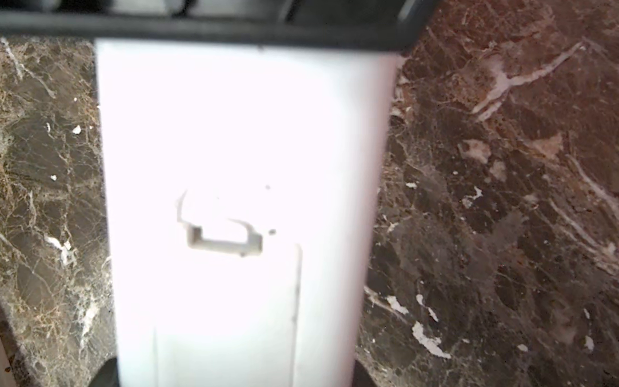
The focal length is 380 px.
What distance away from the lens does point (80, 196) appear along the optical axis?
0.245 m

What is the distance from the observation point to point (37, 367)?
0.745ft

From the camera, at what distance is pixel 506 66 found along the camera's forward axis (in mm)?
253

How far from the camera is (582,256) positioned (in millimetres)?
235

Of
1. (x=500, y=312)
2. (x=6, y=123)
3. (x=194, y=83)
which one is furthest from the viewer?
(x=6, y=123)

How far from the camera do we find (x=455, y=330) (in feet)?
0.752

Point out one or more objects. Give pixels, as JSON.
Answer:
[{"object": "latched battery cover", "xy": [226, 339]}]

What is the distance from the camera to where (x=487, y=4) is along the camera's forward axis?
260 mm

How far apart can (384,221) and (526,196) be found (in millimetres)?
74

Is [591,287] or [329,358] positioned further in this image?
[591,287]

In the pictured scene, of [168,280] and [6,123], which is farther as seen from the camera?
[6,123]

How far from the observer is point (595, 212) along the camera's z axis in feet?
0.781

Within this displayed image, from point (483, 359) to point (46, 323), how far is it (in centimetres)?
25.9

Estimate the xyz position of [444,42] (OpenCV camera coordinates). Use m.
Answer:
(0.081, -0.089, 0.257)

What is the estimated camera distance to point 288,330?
6.6cm

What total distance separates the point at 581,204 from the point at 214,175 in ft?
0.781

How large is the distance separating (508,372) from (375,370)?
0.207 ft

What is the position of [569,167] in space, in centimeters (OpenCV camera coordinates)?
(13.5, -1.5, 24.2)
